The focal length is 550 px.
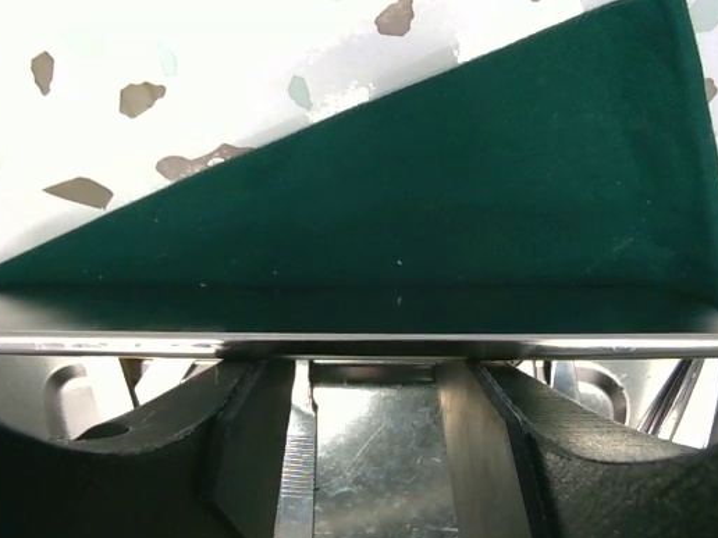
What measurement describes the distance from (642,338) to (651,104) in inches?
2.20

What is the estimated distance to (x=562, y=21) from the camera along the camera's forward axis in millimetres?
125

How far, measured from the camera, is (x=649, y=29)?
0.119m

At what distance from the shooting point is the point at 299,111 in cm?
13.7

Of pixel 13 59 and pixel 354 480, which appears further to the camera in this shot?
pixel 354 480

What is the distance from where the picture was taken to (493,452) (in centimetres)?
8.1

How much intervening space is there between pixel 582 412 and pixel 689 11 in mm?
93

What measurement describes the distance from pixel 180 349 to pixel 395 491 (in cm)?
8.4

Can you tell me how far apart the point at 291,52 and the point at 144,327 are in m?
0.073

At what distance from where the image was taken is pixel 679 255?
0.139 m

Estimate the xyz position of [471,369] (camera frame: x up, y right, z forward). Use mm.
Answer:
(-19, 21, 105)

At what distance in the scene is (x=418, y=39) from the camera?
0.129 meters

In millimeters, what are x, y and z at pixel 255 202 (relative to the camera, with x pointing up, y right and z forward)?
(17, -27, 144)

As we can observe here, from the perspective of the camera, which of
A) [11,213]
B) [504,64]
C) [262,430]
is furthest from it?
[11,213]

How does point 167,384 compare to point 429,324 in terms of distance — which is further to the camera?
point 167,384

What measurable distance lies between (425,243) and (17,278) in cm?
11.6

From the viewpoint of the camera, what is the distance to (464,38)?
0.422 ft

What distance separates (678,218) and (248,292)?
0.366ft

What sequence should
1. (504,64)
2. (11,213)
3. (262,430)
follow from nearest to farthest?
(262,430) < (504,64) < (11,213)

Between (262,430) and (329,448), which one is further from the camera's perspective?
(329,448)

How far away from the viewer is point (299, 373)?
0.487 ft

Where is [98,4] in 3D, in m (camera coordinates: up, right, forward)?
(0.064, -0.063, 0.132)

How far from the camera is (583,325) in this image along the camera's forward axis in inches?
4.54
